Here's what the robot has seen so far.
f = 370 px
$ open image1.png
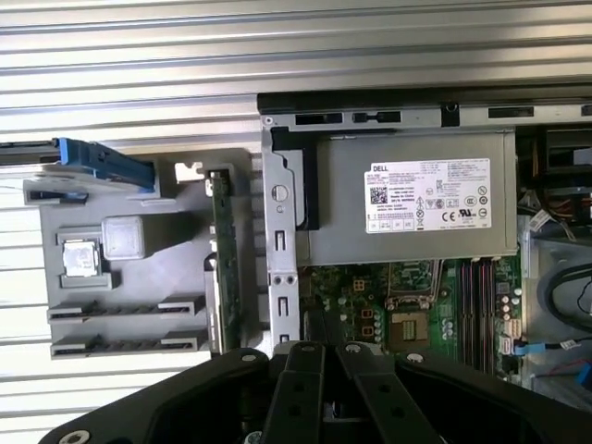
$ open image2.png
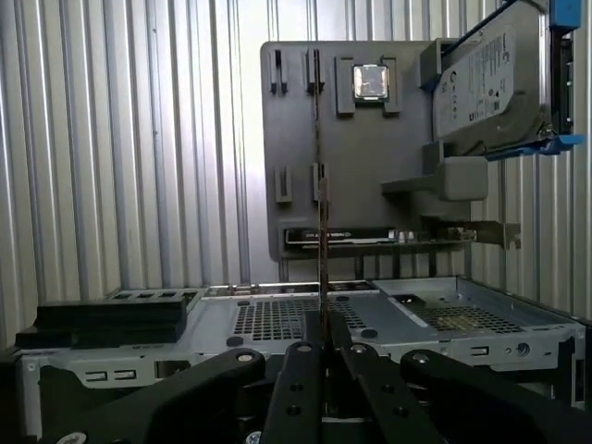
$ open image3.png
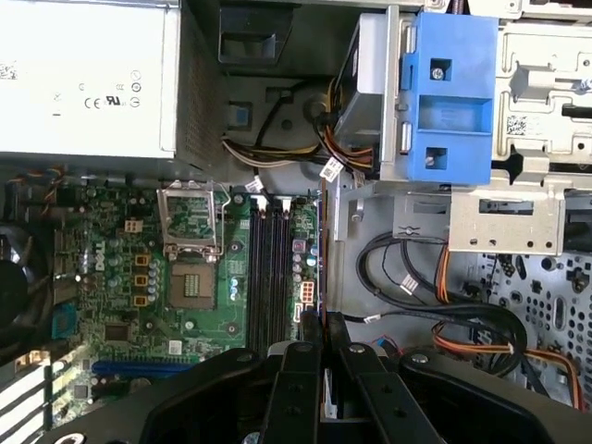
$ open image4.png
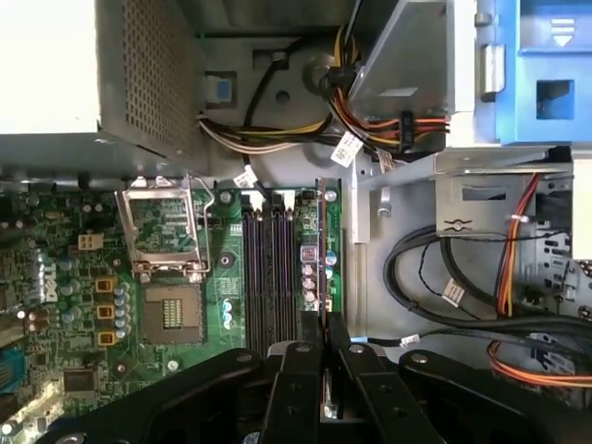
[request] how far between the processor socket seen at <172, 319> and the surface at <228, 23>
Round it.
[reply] It's about 20 cm.
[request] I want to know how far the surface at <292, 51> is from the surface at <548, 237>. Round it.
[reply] 23 cm or so.
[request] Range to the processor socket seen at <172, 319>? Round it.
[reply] It's about 25 cm away.
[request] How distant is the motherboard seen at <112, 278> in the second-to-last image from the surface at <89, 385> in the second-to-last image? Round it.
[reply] About 10 cm apart.
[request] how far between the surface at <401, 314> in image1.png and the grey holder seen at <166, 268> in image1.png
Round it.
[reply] They're about 24 cm apart.
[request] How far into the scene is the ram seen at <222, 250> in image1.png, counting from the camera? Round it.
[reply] About 31 cm.
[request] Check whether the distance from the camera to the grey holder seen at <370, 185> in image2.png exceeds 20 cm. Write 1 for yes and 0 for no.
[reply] 1
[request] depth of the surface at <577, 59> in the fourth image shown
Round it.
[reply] That's 10 cm.
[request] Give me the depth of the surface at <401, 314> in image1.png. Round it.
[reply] Maybe 37 cm.
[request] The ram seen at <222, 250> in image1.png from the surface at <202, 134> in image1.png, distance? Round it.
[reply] roughly 13 cm
